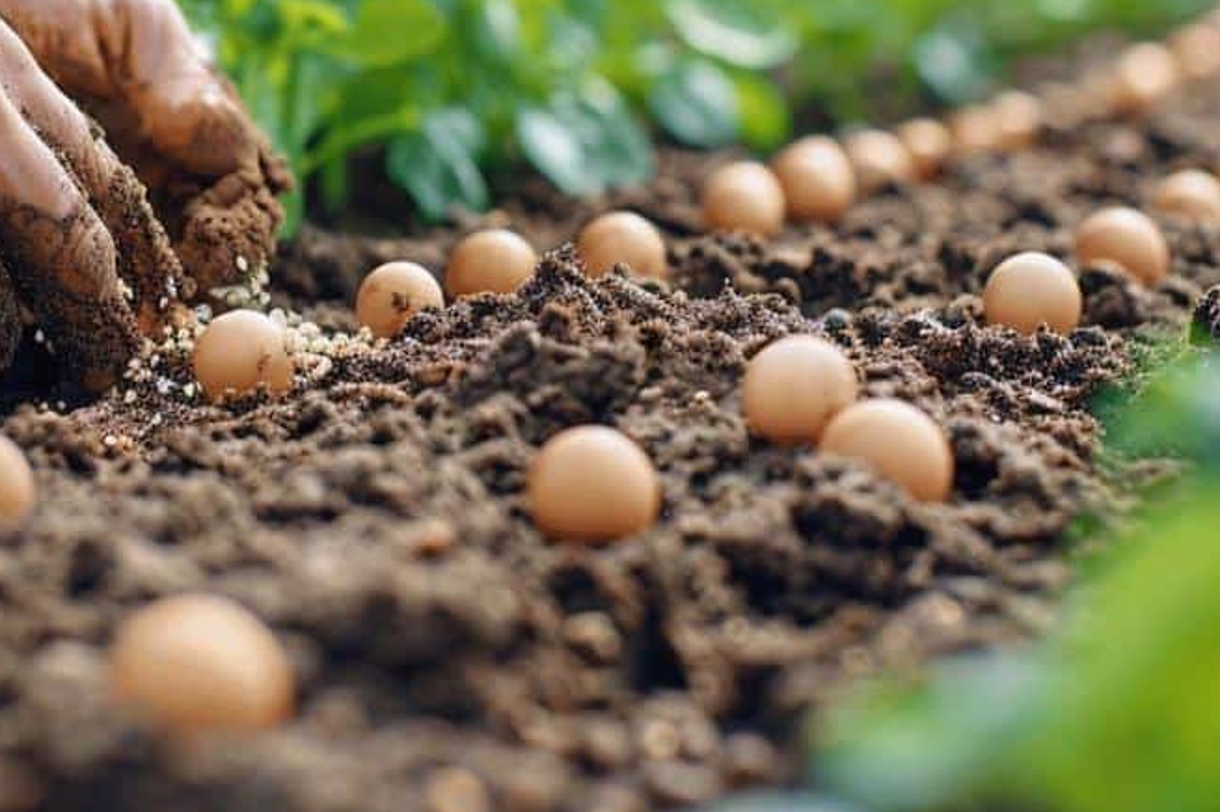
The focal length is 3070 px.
Which is at less depth: the tan round seed at (200, 667) or the spot at (138, 82)?
A: the tan round seed at (200, 667)
B: the spot at (138, 82)

A

Give me the range from the camera to the spot at (909, 466).
A: 13.1 inches
B: 27.9 inches
C: 59.5 inches

B

Judging from the image, how far is the spot at (460, 67) from the tan round seed at (200, 667)?
A: 31.7 inches
B: 53.0 inches
C: 18.9 inches

C

Let me check the distance from the spot at (138, 82) to the spot at (909, 466).
A: 10.1 inches
B: 4.9 inches

A

Which has the larger distance to the camera, the spot at (783, 542) or the spot at (460, 67)?
A: the spot at (460, 67)
B: the spot at (783, 542)

A

